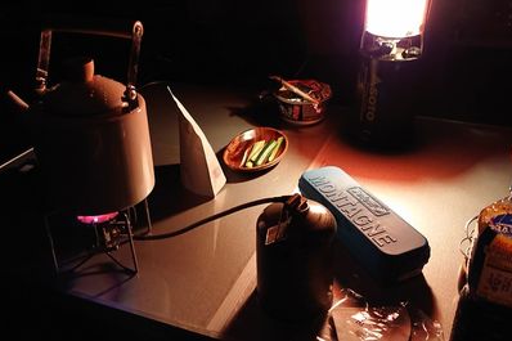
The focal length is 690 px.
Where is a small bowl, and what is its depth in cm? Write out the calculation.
Pixel: (245, 148)
Opposite edges: (223, 158), (286, 137)
Size in the image = √((286 − 223)² + (158 − 137)²) = 66 px
Physical size ≈ 11.2 cm
Distance from the camera = focal length × physical size ÷ size in the image = 690 × 11.2 ÷ 66 = 117.1 cm
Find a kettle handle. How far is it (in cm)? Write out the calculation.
Pixel: (99, 32)
Opposite edges: (39, 53), (138, 58)
Size in the image = √((138 − 39)² + (58 − 53)²) = 99 px
Physical size ≈ 11.9 cm
Distance from the camera = focal length × physical size ÷ size in the image = 690 × 11.9 ÷ 99 = 82.9 cm
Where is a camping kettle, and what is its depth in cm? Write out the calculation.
Pixel: (91, 131)
Opposite edges: (76, 28), (102, 211)
Size in the image = √((102 − 76)² + (211 − 28)²) = 185 px
Physical size ≈ 21.2 cm
Distance from the camera = focal length × physical size ÷ size in the image = 690 × 21.2 ÷ 185 = 79.1 cm
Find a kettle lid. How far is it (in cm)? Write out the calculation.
Pixel: (84, 92)
Opposite edges: (44, 93), (124, 90)
Size in the image = √((124 − 44)² + (93 − 90)²) = 80 px
Physical size ≈ 9.1 cm
Distance from the camera = focal length × physical size ÷ size in the image = 690 × 9.1 ÷ 80 = 78.5 cm
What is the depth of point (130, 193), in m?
0.828
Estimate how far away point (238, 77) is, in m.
1.457
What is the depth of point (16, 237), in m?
0.921
